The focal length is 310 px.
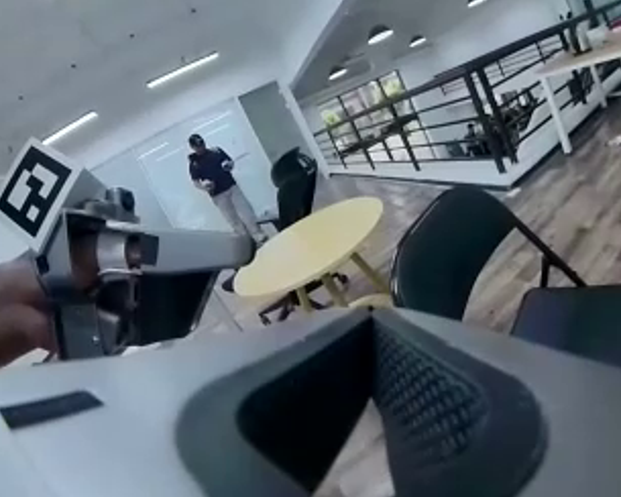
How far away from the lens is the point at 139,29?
3810 mm

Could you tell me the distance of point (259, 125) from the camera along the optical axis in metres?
5.386

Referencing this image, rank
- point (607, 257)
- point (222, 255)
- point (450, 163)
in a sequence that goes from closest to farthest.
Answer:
point (222, 255), point (607, 257), point (450, 163)

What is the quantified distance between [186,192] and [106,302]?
5837mm

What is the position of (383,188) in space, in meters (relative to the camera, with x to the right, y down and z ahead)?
(0.886, -0.713, 3.622)

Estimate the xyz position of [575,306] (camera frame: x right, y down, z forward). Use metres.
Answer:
(0.626, 0.187, 0.601)

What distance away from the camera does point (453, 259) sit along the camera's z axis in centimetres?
59.8

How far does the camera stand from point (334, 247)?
93.3 cm

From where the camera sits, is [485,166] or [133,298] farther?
[485,166]

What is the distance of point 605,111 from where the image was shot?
1914 mm

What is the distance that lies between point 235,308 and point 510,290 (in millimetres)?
2248

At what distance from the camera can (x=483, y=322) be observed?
122.2cm

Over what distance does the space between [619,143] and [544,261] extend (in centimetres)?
194.1

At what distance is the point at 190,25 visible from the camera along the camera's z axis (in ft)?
14.213

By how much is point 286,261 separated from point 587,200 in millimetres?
1696

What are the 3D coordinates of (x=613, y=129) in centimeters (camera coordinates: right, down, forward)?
(248.7, -82.4, 162.1)

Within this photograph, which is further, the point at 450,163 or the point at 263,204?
the point at 263,204

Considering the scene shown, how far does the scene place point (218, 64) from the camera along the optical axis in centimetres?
483.6

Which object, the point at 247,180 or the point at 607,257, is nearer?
the point at 607,257

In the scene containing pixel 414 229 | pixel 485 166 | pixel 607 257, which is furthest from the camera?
pixel 485 166

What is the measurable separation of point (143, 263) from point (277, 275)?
0.753m

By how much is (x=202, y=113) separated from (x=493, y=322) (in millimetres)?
5544

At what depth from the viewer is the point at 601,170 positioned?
140.6cm
